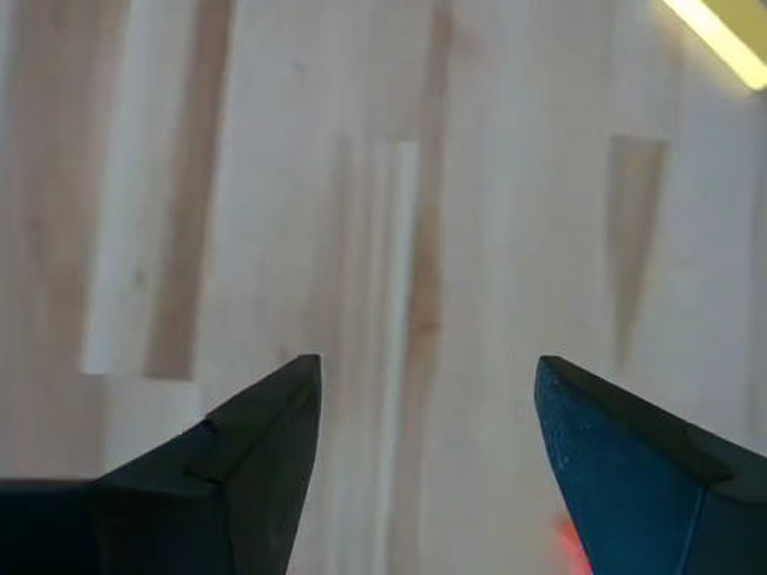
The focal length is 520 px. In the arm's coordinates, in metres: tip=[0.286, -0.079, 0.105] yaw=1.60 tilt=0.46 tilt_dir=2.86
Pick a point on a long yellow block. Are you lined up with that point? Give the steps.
Long yellow block: at (735, 24)
Where the gripper would land: (371, 358)
Error right in the image ≈ 0.181 m
Error up in the image ≈ 0.164 m
Image right, in the arm's axes = (cos(yaw), sin(yaw)) = (cos(1.60), sin(1.60)) = (-0.029, 1.000)
Image up, in the arm's axes = (-sin(yaw), cos(yaw)) = (-1.000, -0.029)
Move = error right × image right + error up × image up = 0.181 × (-0.029, 1.000) + 0.164 × (-1.000, -0.029) = (-0.169, 0.176) m
New position = tip + move = (0.286, -0.079) + (-0.169, 0.176) = (0.117, 0.097) m
Length of the move = √((-0.169)² + 0.176²) = 0.244 m
Lined up (within 0.02 m)? 0.244 ≥ 0.02, so no
